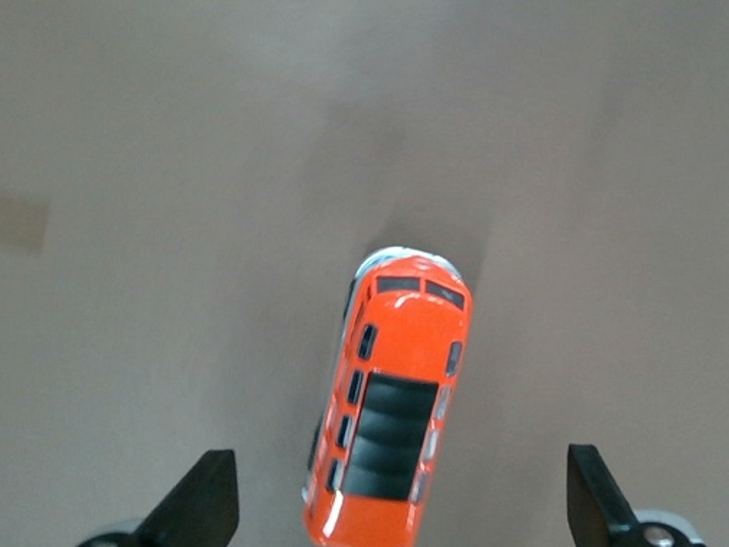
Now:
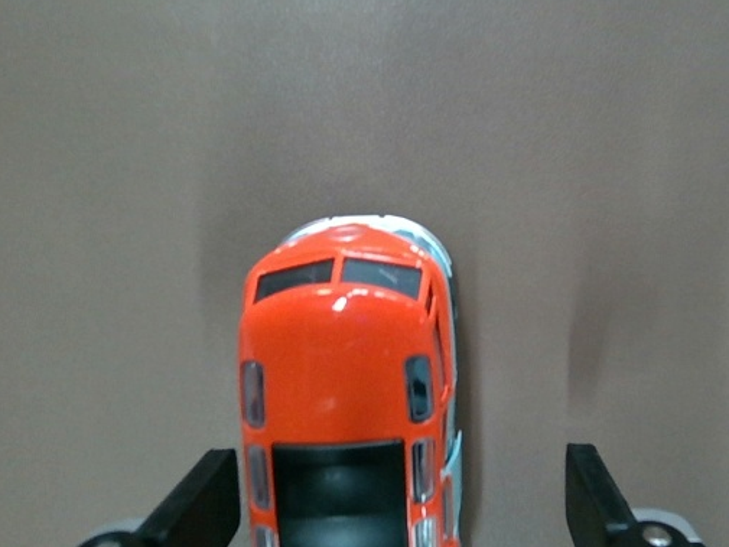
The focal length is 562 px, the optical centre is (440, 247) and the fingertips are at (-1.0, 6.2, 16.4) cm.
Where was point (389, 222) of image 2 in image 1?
[437, 260]
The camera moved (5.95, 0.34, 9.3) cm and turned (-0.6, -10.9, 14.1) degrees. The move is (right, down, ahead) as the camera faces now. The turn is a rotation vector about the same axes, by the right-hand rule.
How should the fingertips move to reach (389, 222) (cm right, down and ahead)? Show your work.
Same point in image 1: (437, 260)
Lens distortion: small
With the camera's turn undone = (437, 260) rotated by (0.6, 10.9, -14.1) degrees = (547, 241)
Disparity in x = 547 - 389 = 158 px
Pixels from centre = 547 - 440 = 107 px
Depth = (focal length * move right - pixels from centre * move ahead) / disparity = (562 * 5.95 - 107 * 9.3) / 158 = (3343.9 - 995.1) / 158 = 2348.8 / 158 = 14.9 cm
Right of the camera = (x - centre x) * depth / focal length = (389 - 440) * 14.9 / 562 = -1.4 cm
Down from the camera = (y - centre y) * depth / focal length = (222 - 247) * 14.9 / 562 = -0.7 cm
Offset = (right, down, depth) - fingertips = (-1.4, -0.7, 14.9) - (-1.0, 6.2, 16.4) = (-0.4, -6.9, -1.5) cm
Would closing now pinch that exact spot? no
